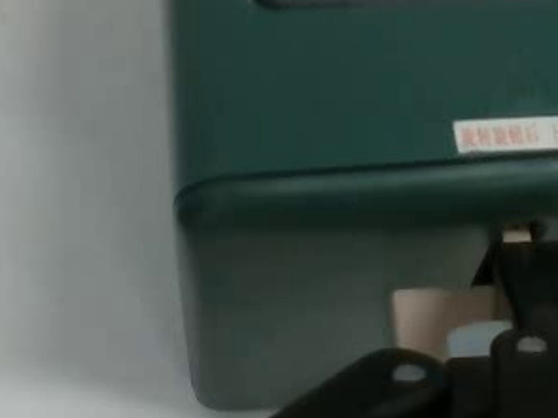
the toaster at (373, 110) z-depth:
198 millimeters.
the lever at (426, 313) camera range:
209 millimeters.
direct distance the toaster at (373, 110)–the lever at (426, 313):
39 millimeters.
